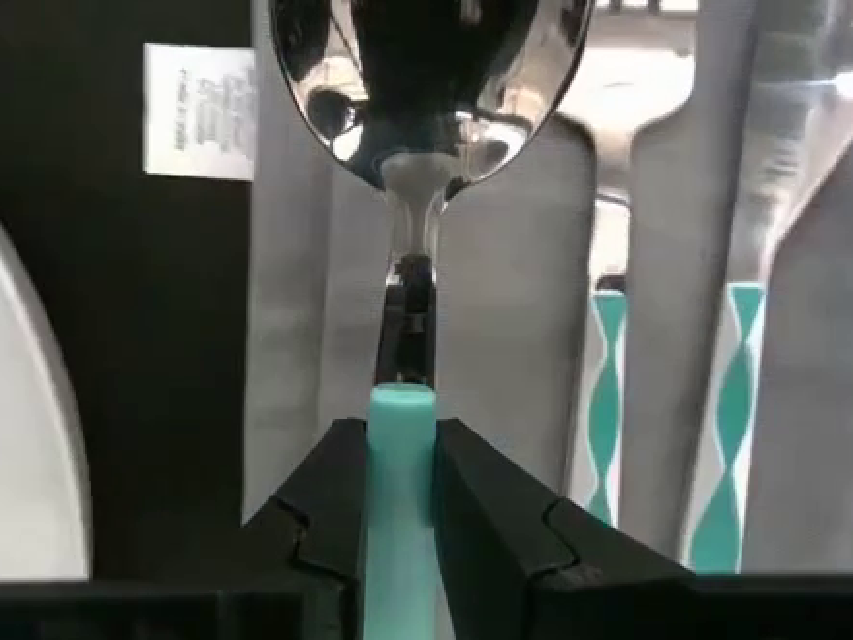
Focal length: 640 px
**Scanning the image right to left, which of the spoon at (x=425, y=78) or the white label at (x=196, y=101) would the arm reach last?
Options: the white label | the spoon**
the white label

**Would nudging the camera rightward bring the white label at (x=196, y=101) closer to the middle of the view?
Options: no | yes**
no

